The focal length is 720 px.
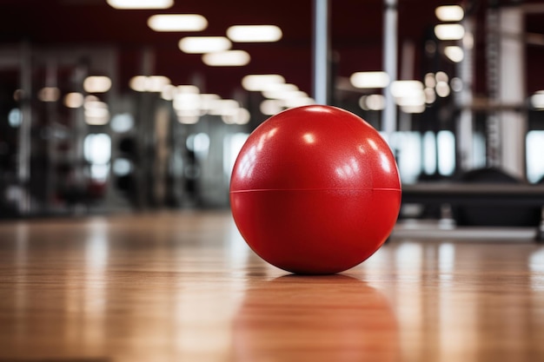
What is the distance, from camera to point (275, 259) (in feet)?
5.90

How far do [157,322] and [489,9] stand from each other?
13.6ft

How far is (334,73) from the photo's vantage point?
4441mm

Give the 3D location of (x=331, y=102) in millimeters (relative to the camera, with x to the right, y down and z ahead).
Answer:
(328, -431, 3980)

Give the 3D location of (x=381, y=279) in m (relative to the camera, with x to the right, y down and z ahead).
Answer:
(0.27, 0.24, 1.80)

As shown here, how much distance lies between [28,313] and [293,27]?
26.4ft

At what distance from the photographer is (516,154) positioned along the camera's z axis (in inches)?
265

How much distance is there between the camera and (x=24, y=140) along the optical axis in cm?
848

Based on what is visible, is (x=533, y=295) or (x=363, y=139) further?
(x=363, y=139)

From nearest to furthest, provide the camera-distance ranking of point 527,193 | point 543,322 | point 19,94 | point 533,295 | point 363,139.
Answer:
1. point 543,322
2. point 533,295
3. point 363,139
4. point 527,193
5. point 19,94

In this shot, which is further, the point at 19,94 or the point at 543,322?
the point at 19,94

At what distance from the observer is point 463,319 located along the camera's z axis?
1130 mm

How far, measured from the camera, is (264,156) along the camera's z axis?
67.8 inches

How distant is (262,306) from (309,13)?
7249 millimetres

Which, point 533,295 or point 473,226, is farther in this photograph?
point 473,226

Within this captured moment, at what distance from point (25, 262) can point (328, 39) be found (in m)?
1.87

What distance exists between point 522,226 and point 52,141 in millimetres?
7170

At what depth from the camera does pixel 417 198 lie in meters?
3.18

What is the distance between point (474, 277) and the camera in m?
1.84

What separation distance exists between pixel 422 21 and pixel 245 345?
26.7 feet

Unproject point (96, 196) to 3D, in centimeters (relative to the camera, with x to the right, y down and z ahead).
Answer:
(-251, 22, 1034)

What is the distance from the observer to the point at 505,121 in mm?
6773

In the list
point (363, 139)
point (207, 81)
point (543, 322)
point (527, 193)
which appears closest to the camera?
point (543, 322)
